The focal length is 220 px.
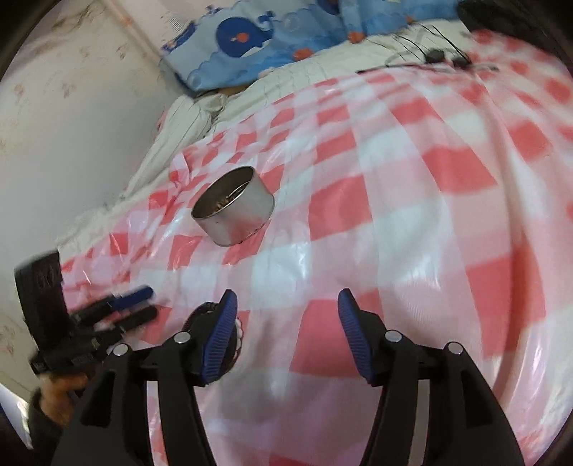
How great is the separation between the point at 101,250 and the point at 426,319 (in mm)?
608

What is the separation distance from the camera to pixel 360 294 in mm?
134

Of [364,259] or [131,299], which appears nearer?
[364,259]

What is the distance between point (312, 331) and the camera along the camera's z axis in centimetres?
13.6

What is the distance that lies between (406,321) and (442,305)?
0.076ft

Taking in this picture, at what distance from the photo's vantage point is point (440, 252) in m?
0.113

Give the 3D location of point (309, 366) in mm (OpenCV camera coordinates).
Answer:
(13, 78, 120)

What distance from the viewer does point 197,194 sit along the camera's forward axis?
1.145 ft

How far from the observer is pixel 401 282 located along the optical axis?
0.121m

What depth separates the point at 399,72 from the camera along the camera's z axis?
1.029ft

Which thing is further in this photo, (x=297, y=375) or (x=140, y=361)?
(x=297, y=375)

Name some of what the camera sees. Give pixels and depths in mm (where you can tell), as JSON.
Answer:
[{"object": "lid", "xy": [231, 348]}, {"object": "tin", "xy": [235, 208], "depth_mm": 229}, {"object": "white wall", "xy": [53, 143]}]

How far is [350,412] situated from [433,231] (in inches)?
4.80

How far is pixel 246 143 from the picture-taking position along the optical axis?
465mm

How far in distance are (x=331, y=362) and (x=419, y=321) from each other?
0.186ft

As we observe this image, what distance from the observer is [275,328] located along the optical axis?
15.3 centimetres

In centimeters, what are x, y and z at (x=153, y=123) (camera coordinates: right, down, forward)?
(-60.8, -53.0, 75.6)

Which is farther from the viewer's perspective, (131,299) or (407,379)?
(131,299)
